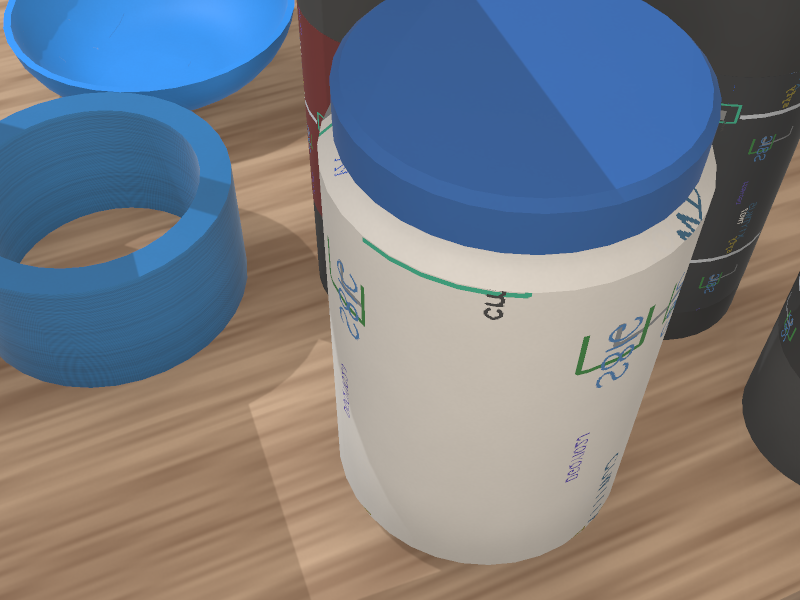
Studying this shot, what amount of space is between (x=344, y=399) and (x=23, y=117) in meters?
0.170

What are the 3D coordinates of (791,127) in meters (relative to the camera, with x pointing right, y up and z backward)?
(0.111, 0.049, -0.277)

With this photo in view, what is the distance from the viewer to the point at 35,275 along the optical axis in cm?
29.5

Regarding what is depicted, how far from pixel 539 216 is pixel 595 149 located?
0.020 metres

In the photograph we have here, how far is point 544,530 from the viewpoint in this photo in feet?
0.885

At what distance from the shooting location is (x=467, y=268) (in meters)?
0.190

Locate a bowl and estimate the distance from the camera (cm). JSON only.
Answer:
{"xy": [147, 45], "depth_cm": 44.5}

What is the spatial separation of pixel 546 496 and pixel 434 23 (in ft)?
0.404

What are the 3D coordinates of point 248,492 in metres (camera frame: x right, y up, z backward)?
(-0.047, -0.060, -0.301)

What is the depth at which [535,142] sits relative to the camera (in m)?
0.187

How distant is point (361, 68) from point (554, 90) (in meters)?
0.040

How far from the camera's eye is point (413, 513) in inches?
10.54

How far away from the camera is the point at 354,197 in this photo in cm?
20.1

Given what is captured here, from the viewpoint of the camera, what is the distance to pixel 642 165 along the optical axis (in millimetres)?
183

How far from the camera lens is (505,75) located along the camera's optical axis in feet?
0.659

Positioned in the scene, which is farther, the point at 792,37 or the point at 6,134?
the point at 6,134

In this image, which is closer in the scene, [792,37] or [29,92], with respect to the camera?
[792,37]

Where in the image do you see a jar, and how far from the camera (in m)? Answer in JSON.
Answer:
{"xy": [505, 255], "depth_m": 0.189}
